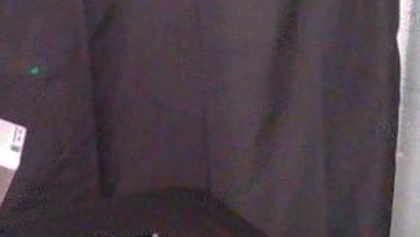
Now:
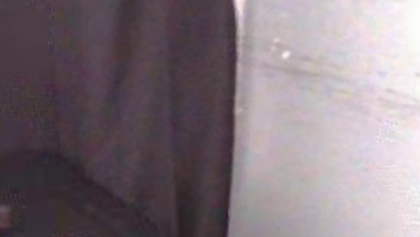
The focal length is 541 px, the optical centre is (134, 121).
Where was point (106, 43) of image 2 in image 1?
[259, 84]
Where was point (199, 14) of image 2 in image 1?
[358, 55]
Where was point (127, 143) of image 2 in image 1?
[278, 184]
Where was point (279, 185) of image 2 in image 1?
out of view
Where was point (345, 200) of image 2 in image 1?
out of view
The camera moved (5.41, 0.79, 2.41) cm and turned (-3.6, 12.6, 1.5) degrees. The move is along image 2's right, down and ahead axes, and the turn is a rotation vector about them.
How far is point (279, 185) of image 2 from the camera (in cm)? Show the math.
Match in image 1: out of view, so can't triangulate
Depth ≈ 91.2 cm
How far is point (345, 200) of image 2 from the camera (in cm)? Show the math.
Match in image 1: out of view, so can't triangulate
Depth ≈ 80.9 cm
